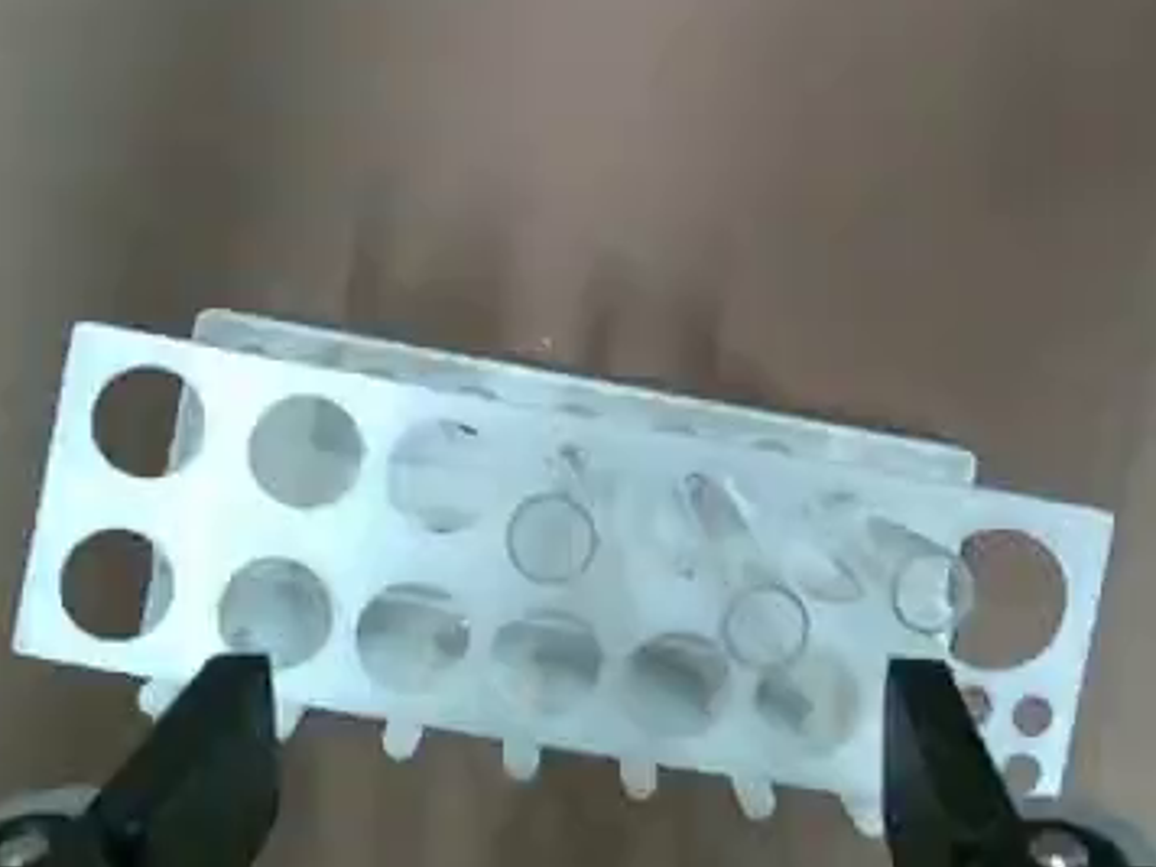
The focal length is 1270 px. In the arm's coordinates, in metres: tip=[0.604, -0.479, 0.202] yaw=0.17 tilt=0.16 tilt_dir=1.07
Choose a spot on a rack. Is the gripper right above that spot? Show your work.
Rack: at (125, 501)
Where the gripper would land: (569, 532)
Error right in the image ~ -0.089 m
Error up in the image ~ 0.008 m
Image right, in the arm's axes = (cos(yaw), sin(yaw)) = (cos(0.17), sin(0.17)) = (0.986, 0.169)
Image up, in the arm's axes = (-sin(yaw), cos(yaw)) = (-0.169, 0.986)
Move = error right * image right + error up * image up = -0.089 * (0.986, 0.169) + 0.008 * (-0.169, 0.986) = (-0.089, -0.007) m
Goal = tip + move = (0.604, -0.479) + (-0.089, -0.007) = (0.515, -0.486) m
Length of the move = sqrt((-0.089)**2 + (-0.007)**2) = 0.089 m
Lined up (within 0.02 m)? 0.089 >= 0.02, so no
